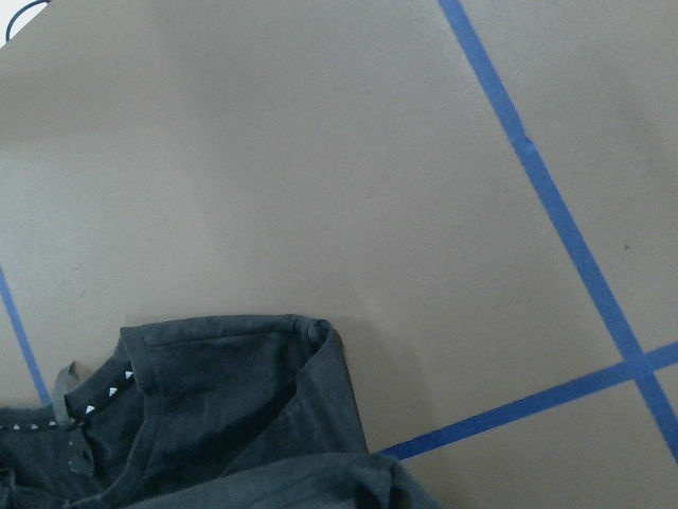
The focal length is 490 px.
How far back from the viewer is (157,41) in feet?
1.132

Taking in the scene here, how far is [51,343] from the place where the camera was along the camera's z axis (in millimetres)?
383

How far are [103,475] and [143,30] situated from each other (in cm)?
32.8

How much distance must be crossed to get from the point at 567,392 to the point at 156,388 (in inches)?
10.28

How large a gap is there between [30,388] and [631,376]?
0.425 metres

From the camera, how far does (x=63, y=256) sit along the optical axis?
376 mm

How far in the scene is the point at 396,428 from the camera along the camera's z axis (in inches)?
11.56

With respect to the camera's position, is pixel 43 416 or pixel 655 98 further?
pixel 43 416

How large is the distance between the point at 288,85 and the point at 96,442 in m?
0.294

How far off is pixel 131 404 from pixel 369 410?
0.178 metres

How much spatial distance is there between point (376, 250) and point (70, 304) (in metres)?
0.245

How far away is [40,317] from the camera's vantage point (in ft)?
1.265

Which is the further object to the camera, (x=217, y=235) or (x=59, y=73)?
(x=59, y=73)

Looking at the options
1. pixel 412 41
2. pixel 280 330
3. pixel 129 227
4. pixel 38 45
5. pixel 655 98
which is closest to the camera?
pixel 655 98

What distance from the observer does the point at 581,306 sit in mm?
259

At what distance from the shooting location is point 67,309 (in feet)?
1.234

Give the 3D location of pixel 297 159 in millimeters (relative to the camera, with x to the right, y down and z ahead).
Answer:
(-27, -59, 311)

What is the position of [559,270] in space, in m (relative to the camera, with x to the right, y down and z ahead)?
(0.117, 0.010, 0.262)

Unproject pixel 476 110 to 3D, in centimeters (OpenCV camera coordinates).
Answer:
(7.6, -8.0, 27.4)

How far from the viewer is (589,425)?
0.258m

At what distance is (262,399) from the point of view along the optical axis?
1.030 ft

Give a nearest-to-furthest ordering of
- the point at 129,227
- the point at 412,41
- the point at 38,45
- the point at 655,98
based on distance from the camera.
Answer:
the point at 655,98 → the point at 412,41 → the point at 129,227 → the point at 38,45
